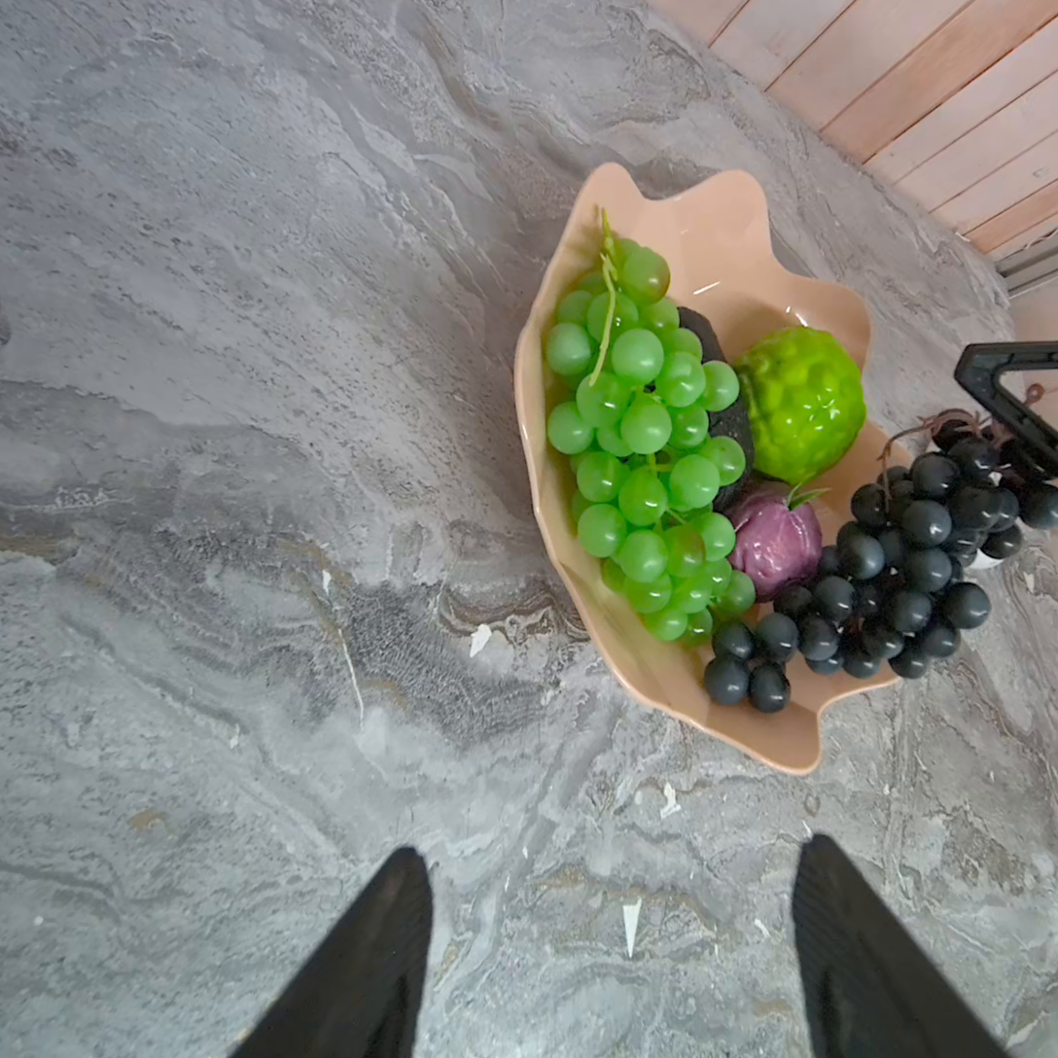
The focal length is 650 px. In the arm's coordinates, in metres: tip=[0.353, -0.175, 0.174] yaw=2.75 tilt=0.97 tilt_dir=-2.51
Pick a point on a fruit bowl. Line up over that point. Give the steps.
Fruit bowl: at (704, 228)
Where the gripper would land: (324, 789)
Offset right in the image: about 0.122 m
Offset up in the image: about 0.223 m
Image right, in the arm's axes = (cos(yaw), sin(yaw)) = (cos(2.75), sin(2.75)) = (-0.924, 0.382)
Image up, in the arm's axes = (-sin(yaw), cos(yaw)) = (-0.382, -0.924)
Move = offset right * image right + offset up * image up = 0.122 * (-0.924, 0.382) + 0.223 * (-0.382, -0.924) = (-0.198, -0.159) m
New position = tip + move = (0.353, -0.175) + (-0.198, -0.159) = (0.155, -0.334) m
Distance to move = sqrt((-0.198)^2 + (-0.159)^2) = 0.254 m
Already lined up (within 0.02 m)? 0.254 >= 0.02, so no
